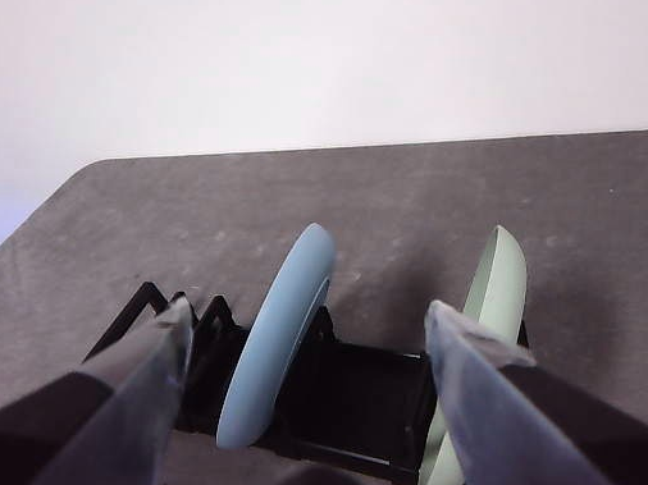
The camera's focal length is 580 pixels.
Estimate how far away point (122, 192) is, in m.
0.977
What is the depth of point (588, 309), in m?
0.531
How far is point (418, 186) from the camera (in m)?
0.749
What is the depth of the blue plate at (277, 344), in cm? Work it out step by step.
True size ≈ 18.0 cm
Edge pixels: (227, 448), (325, 230)
Size in pixels = √((325 − 227)² + (448 − 230)²) = 239 px
Distance = focal length × true size / size in pixels = 580 × 18.0 / 239 = 43.7 cm
